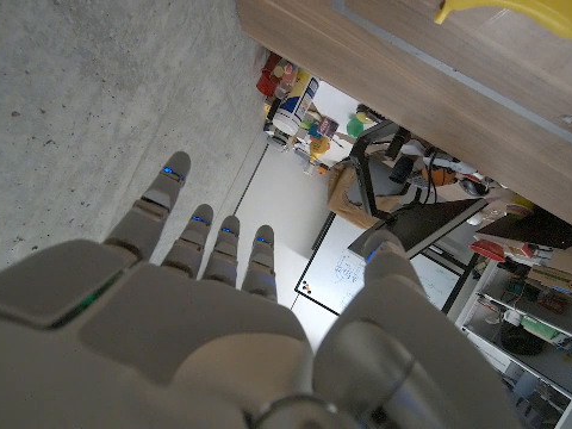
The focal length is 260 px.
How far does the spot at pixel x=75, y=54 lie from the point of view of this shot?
That's 305 millimeters.
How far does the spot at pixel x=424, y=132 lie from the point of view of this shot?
That's 718 millimeters.
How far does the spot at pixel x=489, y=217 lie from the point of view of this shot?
That's 1421 millimeters.
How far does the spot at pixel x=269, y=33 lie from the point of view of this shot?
That's 661 millimeters.
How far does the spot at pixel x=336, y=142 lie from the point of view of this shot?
That's 1664 millimeters.
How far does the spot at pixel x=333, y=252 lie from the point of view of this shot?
That's 2285 millimeters.
